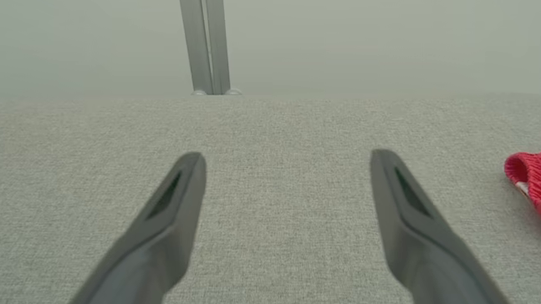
Estimate how far from the lens point <128, 166> is. Answer in centimetres. Format: JSON

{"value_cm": 35.9}

is point <229, 83> behind point <39, 134> depth-wise
Format: JSON

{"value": true}

From where the camera stands, is point <240, 58> or point <189, 166> closer? Format: JSON

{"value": "point <189, 166>"}

the depth at point <354, 56>? Answer in centimetres. Format: JSON

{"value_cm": 76.1}

Estimate depth: point <323, 48>. Answer in centimetres. Format: JSON

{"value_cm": 75.6}

How far do you reckon point <229, 83> is from point <128, 166>? Answer in centimetres. Format: JSON

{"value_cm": 47.1}

How far is point <354, 56> located from point <189, 166>? Answer in centimetres. Format: JSON

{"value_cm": 70.5}

